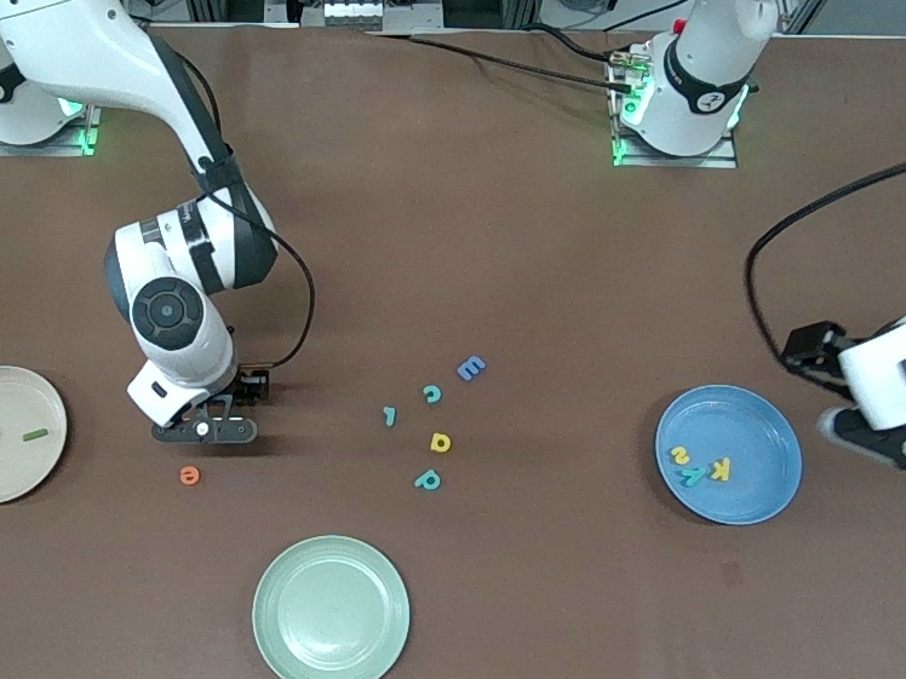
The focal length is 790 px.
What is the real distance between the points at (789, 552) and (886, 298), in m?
0.437
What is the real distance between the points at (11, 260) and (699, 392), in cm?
103.3
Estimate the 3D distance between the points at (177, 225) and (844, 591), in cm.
96.0
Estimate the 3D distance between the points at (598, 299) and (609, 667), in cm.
52.8
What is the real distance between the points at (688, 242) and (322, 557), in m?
0.735
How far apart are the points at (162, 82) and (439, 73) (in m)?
0.701
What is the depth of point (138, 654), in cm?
101.2
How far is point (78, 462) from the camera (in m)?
1.096
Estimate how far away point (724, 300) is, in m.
1.176
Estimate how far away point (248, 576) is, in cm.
104.6
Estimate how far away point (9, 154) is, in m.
1.271
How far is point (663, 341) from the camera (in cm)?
115.7
